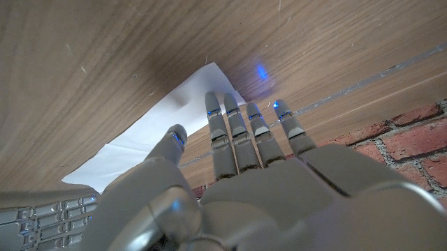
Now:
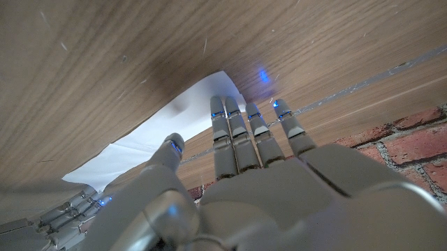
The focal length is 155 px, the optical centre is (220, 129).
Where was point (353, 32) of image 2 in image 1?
[342, 43]
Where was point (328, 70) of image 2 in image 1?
[321, 75]
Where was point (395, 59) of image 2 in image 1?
[385, 63]
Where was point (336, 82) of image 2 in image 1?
[330, 86]
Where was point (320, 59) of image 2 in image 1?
[312, 67]
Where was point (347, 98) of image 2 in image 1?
[342, 99]
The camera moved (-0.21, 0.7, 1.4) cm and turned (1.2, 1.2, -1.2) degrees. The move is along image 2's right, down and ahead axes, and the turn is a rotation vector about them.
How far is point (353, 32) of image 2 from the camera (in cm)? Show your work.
Same point in image 1: (342, 43)
Lens distortion: small, but non-square pixels can throw off triangulation
Depth ~ 11.8 cm
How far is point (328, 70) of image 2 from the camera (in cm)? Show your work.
Same point in image 1: (321, 75)
Lens distortion: small
Corrected for the turn = (321, 75) rotated by (-1.2, -1.2, 1.2) degrees = (317, 81)
Shift in x = 317 - 328 = -11 px
Pixels from centre = 317 - 220 = 97 px
Depth = (focal length * move right - pixels from centre * move ahead) / shift = (155 * (-0.21) - 97 * 1.4) / (-11) = (-32.55 - 135.8) / (-11) = -168.35 / (-11) = 15.3 cm
